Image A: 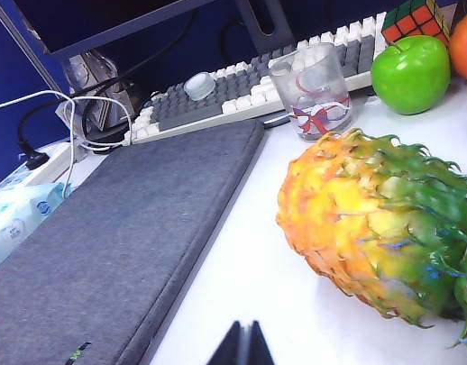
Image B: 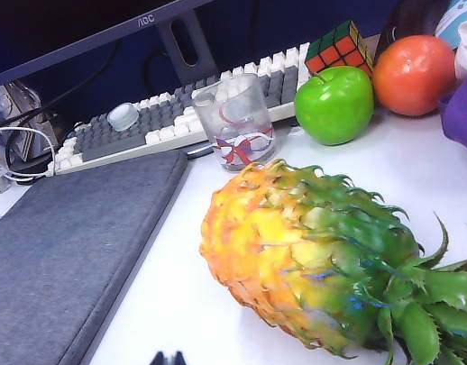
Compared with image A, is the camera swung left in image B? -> no
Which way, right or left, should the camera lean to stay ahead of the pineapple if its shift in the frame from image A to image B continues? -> left
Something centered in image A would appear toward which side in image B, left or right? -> left
